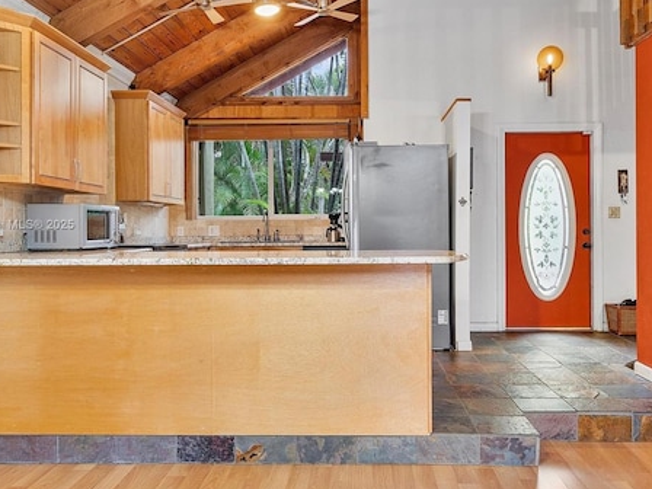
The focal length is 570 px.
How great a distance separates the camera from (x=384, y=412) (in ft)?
9.01

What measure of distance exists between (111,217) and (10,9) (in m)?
1.53

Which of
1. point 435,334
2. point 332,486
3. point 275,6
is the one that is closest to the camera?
point 332,486

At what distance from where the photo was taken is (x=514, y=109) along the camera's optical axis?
5.22 meters

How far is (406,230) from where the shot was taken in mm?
4636

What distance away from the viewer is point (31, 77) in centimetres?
312

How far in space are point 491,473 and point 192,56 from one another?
4.34 metres

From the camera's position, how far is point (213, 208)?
6426 millimetres

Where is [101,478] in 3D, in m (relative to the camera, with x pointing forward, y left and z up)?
(2.71, 1.02, -1.06)

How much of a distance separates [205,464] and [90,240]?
5.88 feet

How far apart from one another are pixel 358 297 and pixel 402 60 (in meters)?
3.32

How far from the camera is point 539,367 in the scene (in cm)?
392

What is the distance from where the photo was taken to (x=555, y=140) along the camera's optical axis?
523cm

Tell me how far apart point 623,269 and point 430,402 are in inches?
131

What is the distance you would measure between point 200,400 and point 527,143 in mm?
3865

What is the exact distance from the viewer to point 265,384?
279cm

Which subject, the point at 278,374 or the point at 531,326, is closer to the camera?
the point at 278,374

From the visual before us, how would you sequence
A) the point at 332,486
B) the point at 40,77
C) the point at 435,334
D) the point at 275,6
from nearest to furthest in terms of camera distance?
the point at 332,486 < the point at 40,77 < the point at 275,6 < the point at 435,334

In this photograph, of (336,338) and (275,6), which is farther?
(275,6)

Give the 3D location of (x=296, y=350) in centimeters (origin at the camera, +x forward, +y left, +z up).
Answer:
(277, 14, -50)

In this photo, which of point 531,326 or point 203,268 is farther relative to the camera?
point 531,326

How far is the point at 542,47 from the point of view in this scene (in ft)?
17.1

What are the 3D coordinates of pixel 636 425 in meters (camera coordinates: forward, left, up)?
(2.97, -1.63, -0.95)
